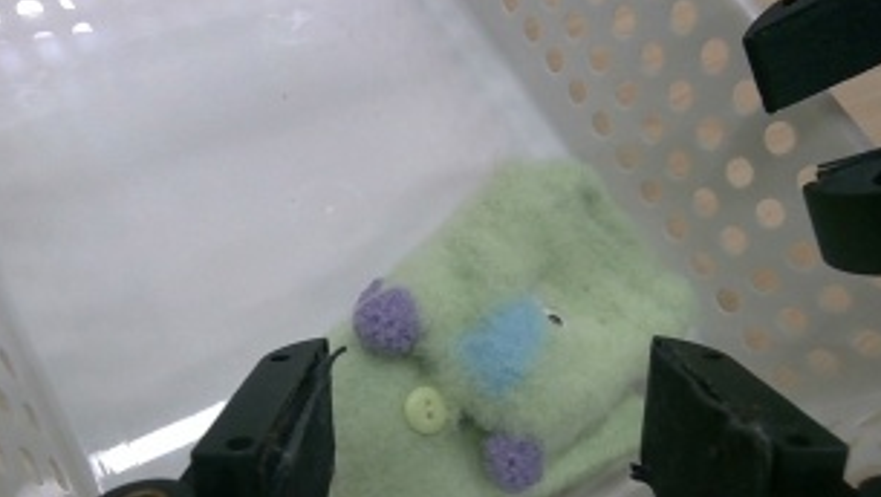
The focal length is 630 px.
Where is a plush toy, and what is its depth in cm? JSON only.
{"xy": [489, 374], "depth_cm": 15.0}
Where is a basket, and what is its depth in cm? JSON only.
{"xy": [142, 169], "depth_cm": 19.8}
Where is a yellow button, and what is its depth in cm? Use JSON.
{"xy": [426, 414], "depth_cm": 15.1}
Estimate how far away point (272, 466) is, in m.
0.071
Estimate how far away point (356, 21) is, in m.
0.238
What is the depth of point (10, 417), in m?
0.135
